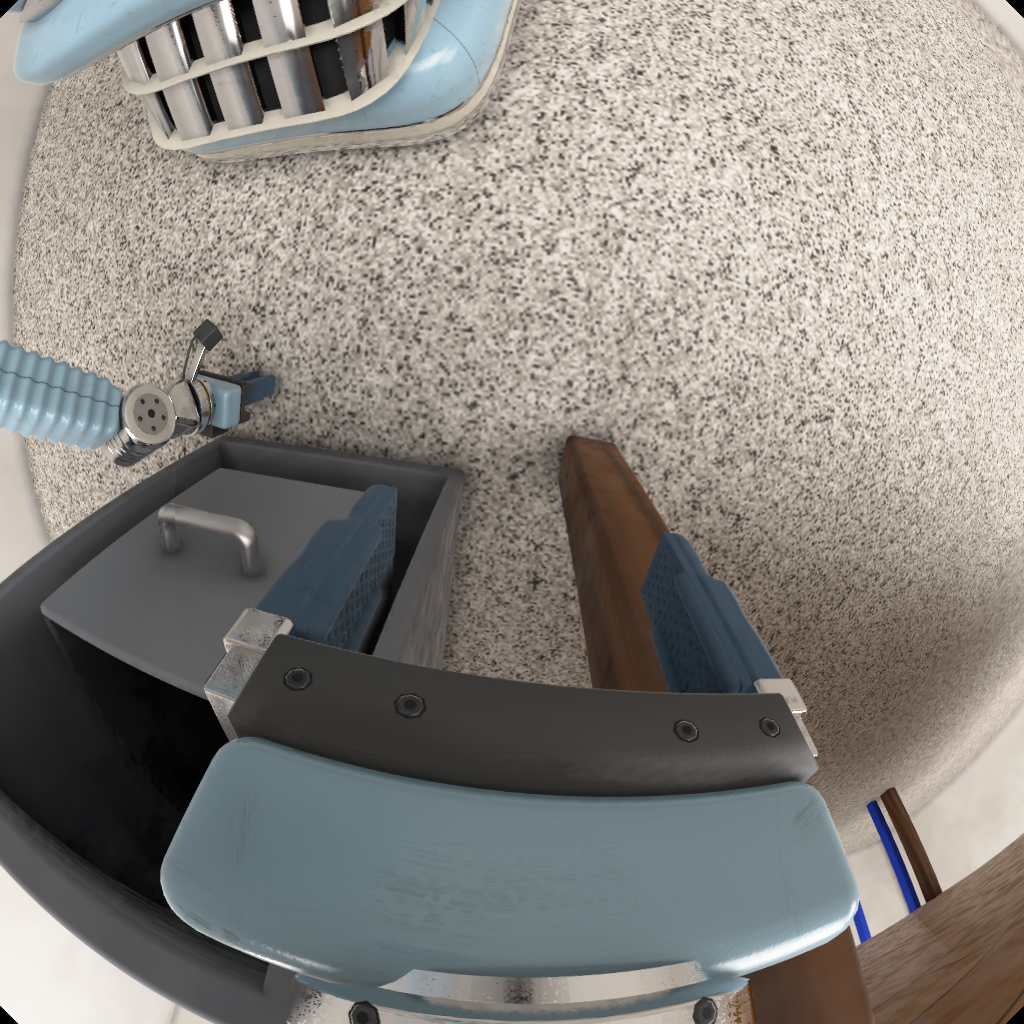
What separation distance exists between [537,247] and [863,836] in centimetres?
370.3

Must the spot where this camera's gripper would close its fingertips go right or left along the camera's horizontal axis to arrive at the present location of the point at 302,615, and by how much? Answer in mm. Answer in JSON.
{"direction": "left", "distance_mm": 49}

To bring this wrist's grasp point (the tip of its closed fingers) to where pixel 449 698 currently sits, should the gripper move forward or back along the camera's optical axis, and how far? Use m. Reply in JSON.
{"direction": "back", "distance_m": 0.094}

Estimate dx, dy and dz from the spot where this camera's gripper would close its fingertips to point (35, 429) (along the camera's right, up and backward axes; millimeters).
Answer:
(-418, 83, -46)

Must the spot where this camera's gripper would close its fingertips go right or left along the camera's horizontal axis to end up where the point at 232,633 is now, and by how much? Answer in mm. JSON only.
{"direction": "left", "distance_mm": 60}

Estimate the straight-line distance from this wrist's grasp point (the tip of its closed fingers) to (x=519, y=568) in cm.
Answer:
50.4

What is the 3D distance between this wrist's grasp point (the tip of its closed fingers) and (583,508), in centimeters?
23.5

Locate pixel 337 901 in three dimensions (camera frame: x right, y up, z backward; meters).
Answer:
(-0.018, -0.040, -0.029)

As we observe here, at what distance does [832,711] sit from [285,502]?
1.313 metres

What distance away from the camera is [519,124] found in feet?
1.237

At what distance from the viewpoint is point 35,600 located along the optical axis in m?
0.219

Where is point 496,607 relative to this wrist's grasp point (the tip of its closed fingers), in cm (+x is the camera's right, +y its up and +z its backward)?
(-3.1, -14.4, -53.3)

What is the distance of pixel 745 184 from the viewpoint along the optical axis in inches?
15.34

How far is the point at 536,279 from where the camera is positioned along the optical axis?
471 mm

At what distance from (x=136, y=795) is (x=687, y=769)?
69.5cm

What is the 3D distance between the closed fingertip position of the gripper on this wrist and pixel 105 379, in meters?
0.414

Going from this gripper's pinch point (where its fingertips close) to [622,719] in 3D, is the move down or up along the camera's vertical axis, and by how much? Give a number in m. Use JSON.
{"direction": "down", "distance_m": 0.021}

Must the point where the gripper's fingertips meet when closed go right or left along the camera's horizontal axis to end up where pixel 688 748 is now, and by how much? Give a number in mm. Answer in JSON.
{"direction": "right", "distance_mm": 22}

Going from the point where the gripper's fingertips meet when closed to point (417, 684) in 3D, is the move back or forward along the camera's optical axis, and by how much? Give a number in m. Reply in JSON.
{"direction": "back", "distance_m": 0.093}

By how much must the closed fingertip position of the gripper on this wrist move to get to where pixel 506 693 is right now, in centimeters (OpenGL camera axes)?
(-0.6, -1.6, 9.1)
